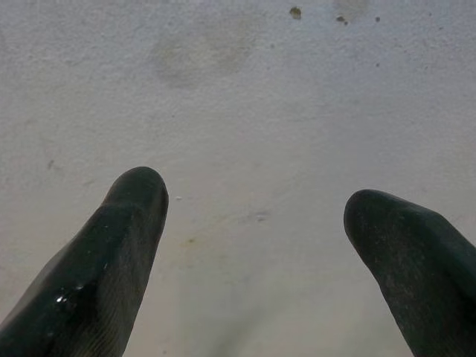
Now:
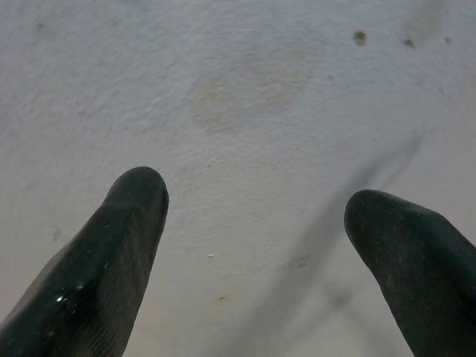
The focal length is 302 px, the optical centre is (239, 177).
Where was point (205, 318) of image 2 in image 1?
[176, 259]
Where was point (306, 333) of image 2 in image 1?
[272, 289]
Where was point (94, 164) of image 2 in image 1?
[79, 106]
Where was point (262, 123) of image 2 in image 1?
[216, 82]
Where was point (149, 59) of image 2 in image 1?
[119, 22]
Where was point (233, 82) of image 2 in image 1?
[188, 45]
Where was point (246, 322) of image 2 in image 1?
[214, 269]
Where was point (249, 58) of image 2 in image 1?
[201, 25]
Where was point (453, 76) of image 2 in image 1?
[387, 51]
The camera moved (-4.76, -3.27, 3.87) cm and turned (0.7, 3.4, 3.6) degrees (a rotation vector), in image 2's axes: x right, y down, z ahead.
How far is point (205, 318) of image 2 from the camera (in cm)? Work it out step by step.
Match in image 1: (176, 259)
Lens distortion: small
Without the rotation = (176, 259) rotated by (-0.7, -3.4, -3.6) degrees = (162, 269)
Parallax in y = 269 − 318 = -49 px
Pixels from centre = 269 − 177 = 92 px
Depth = (focal length × move down − pixels from centre × move ahead) / parallax = (302 × (-3.27) − 92 × 3.87) / (-49) = (-987.54 − 356.04) / (-49) = -1343.58 / (-49) = 27.4 cm
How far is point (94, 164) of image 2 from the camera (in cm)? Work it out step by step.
Match in image 1: (79, 106)
Lens distortion: small
Without the rotation = (79, 106) rotated by (-0.7, -3.4, -3.6) degrees = (52, 119)
Parallax in y = 119 − 164 = -45 px
Pixels from centre = 119 − 177 = -58 px
Depth = (focal length × move down − pixels from centre × move ahead) / parallax = (302 × (-3.27) − (-58) × 3.87) / (-45) = (-987.54 − (-224.46)) / (-45) = -763.08 / (-45) = 17.0 cm
